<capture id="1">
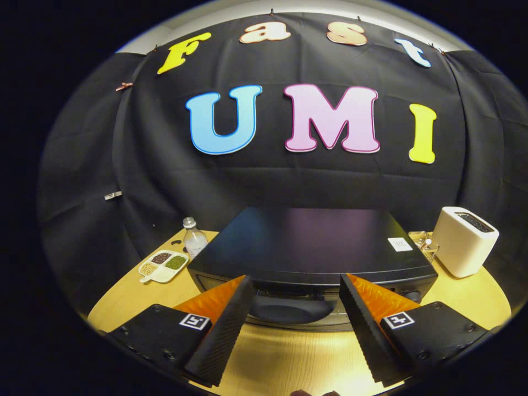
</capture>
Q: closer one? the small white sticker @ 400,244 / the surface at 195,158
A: The small white sticker @ 400,244
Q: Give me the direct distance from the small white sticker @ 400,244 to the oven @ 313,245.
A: 13.1 centimetres
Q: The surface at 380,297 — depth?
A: 8.0 centimetres
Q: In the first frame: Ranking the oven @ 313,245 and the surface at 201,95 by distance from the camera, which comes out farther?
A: The surface at 201,95
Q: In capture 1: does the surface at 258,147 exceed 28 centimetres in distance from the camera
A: Yep
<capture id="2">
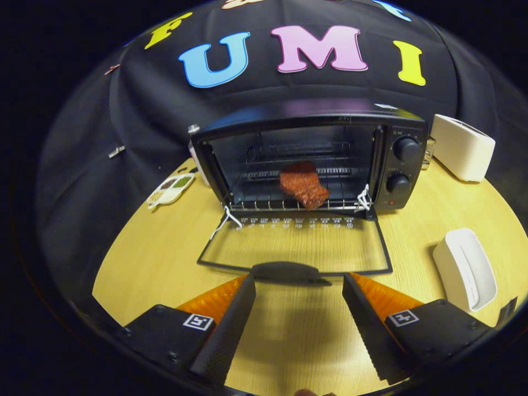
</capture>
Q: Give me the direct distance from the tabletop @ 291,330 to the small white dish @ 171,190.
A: 51.4 centimetres
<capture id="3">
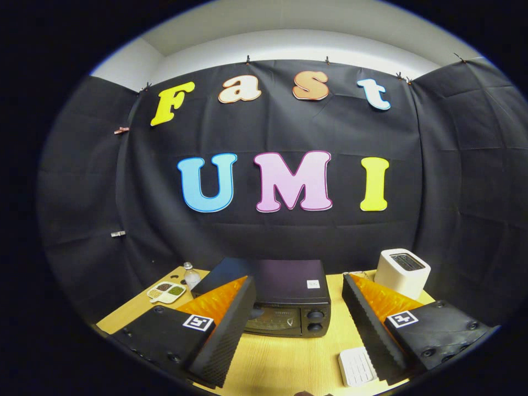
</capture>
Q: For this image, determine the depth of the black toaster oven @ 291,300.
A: 31.6 centimetres
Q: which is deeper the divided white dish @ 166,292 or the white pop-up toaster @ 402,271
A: The divided white dish
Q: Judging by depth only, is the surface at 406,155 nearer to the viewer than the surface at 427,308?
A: Nope
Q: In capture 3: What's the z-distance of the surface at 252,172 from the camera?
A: 85.8 centimetres
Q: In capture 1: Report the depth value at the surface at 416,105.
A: 45.4 centimetres
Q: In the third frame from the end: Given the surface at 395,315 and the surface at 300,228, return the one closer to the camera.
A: The surface at 395,315
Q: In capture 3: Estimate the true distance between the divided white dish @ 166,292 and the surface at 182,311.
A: 71.2 centimetres
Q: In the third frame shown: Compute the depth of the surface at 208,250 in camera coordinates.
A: 88.0 centimetres
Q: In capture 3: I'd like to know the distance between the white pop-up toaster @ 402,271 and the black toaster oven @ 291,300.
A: 34.7 centimetres
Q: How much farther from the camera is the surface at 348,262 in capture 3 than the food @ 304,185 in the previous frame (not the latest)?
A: 55.0 centimetres
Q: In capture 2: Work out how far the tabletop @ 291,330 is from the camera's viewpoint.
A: 15.8 centimetres
